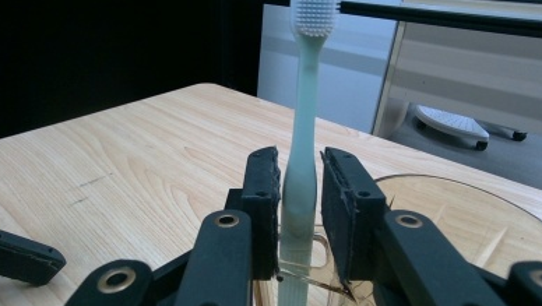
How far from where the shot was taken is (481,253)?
0.129 metres

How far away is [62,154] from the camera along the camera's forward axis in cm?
32.0

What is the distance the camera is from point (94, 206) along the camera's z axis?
251 mm

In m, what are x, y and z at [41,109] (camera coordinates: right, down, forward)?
(-0.874, -0.165, 1.155)

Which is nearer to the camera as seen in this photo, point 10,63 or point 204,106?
point 204,106

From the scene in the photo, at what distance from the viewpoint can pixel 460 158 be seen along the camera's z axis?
1.639 meters

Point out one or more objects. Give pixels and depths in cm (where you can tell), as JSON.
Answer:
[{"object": "pale green toothbrush", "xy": [303, 126], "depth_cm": 8.7}, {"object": "clear amber cup", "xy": [460, 217]}]

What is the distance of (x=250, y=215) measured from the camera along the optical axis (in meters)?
0.076

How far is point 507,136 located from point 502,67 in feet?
3.417

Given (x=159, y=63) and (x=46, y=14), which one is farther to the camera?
(x=159, y=63)

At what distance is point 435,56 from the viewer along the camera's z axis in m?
1.262

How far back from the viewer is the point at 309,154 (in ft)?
0.288

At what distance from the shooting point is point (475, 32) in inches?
45.46

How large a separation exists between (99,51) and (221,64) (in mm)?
522

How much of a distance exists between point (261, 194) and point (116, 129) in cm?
35.5

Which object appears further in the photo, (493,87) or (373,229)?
(493,87)

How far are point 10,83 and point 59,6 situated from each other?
1.052ft

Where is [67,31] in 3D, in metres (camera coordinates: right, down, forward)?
(-0.759, -0.455, 1.133)
